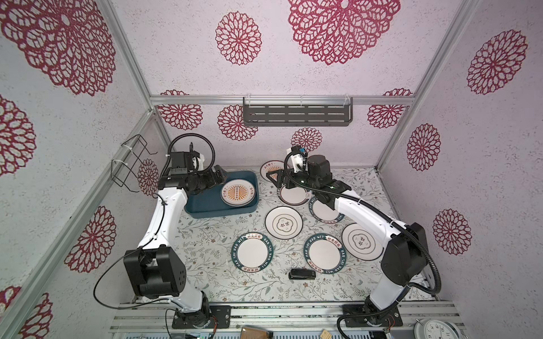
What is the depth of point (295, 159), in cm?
73.5
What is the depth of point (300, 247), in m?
0.933
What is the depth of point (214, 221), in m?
1.020
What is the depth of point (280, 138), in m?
1.144
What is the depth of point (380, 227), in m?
0.500
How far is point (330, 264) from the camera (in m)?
0.865
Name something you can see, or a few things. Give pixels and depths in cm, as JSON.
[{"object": "white plate cloud emblem", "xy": [282, 223], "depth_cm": 100.4}, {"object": "black small device", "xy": [294, 273], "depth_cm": 81.8}]
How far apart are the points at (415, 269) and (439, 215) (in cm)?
51.6
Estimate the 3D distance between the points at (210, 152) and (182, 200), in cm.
20.2
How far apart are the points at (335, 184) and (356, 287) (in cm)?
46.3
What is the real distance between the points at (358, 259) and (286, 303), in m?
0.352
